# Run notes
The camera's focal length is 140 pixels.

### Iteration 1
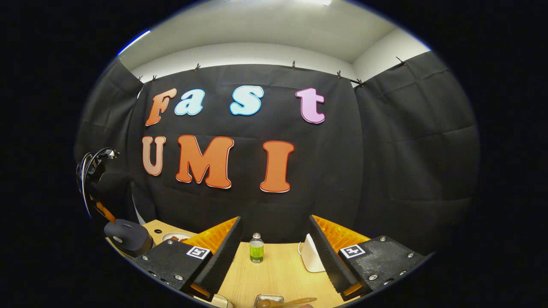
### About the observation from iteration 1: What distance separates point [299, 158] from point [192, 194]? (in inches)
25.1 inches

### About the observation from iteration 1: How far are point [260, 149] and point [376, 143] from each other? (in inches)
27.4 inches


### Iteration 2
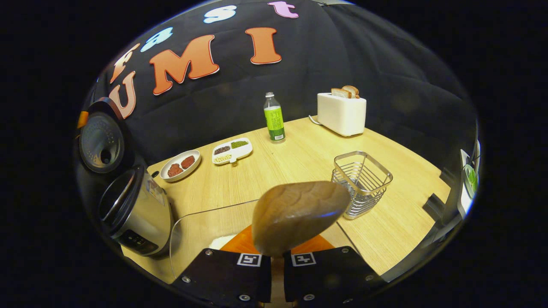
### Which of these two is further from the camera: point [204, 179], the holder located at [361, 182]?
point [204, 179]

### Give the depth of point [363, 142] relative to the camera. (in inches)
16.1 inches

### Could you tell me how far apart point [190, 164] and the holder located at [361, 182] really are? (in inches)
21.4 inches


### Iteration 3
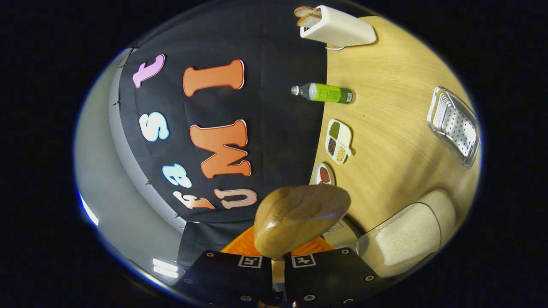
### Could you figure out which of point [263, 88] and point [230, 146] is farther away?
point [230, 146]

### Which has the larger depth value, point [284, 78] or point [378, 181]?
point [284, 78]

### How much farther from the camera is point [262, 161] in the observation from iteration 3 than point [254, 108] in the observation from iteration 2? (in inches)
4.7 inches

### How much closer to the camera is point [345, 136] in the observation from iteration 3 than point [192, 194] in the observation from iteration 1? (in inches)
8.9 inches

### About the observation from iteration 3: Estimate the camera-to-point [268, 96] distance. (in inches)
21.3 inches

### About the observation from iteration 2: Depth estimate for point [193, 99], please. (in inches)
19.8 inches

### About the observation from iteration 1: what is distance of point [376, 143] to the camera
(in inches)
26.1 inches

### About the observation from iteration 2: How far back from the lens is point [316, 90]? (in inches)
25.8 inches

